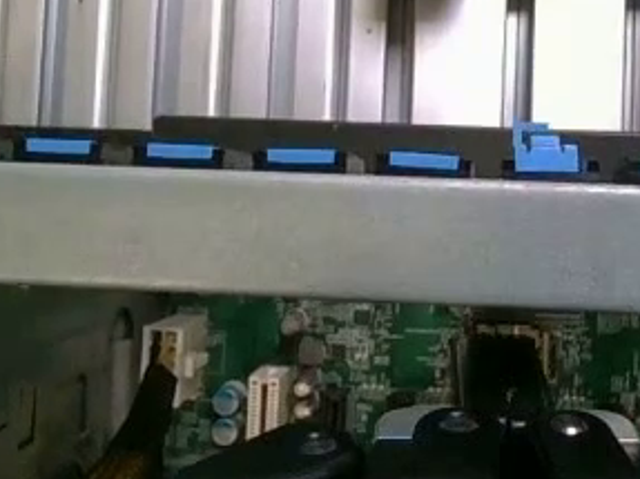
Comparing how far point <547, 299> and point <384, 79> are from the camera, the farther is point <384, 79>.
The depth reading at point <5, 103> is 31.2cm.
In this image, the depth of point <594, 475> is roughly 10.2cm.
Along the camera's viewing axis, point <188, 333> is 27.0cm out.
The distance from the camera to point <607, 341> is 26.2cm.
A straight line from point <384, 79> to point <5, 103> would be 13.1cm long.
